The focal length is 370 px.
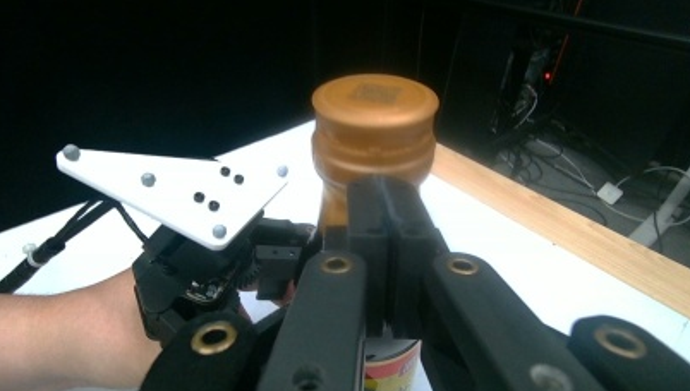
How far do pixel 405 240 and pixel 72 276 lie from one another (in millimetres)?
403

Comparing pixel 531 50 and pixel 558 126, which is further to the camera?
pixel 558 126

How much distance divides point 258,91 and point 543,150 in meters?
1.47

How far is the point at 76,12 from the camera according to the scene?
0.66 metres

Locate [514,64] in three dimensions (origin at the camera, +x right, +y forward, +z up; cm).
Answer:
(73.4, 160.6, 57.0)

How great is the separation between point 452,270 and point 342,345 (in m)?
0.03

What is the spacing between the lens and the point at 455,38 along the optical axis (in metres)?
1.31

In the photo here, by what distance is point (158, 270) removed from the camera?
0.15 meters

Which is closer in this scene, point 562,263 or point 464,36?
point 562,263

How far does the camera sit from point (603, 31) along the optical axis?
0.86m

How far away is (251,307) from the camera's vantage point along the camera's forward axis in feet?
1.10

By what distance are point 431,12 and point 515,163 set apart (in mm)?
814

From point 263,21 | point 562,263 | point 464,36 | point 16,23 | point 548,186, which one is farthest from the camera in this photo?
point 548,186

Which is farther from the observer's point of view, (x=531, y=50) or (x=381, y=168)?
(x=531, y=50)

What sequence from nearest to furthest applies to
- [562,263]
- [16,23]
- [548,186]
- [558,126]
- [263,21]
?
1. [562,263]
2. [16,23]
3. [263,21]
4. [548,186]
5. [558,126]

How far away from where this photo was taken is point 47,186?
0.74m

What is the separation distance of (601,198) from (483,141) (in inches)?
20.66

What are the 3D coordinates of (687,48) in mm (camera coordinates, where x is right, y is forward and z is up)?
(701, 755, 301)

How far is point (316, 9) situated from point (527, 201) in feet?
2.56

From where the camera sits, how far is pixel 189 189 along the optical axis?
155 millimetres

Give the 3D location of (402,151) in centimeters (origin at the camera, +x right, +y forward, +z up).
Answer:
(1.7, 11.0, 1.3)

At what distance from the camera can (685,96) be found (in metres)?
1.26

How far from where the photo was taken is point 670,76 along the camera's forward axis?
1297mm
